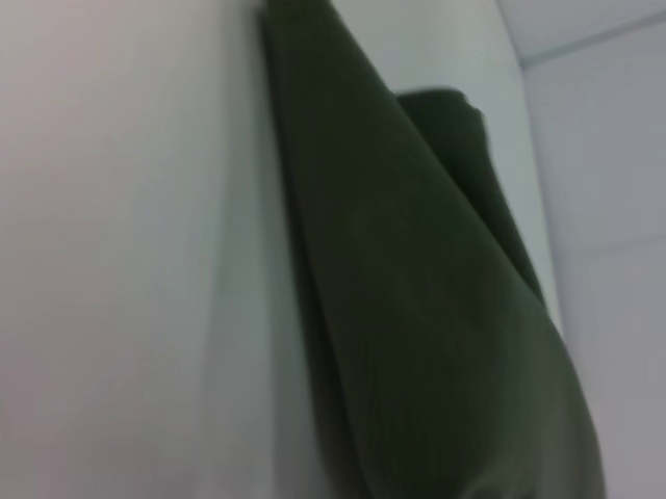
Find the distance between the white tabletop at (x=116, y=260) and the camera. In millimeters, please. 151 mm.
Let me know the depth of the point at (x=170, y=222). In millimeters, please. 172 mm.
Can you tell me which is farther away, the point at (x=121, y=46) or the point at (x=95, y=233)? The point at (x=121, y=46).
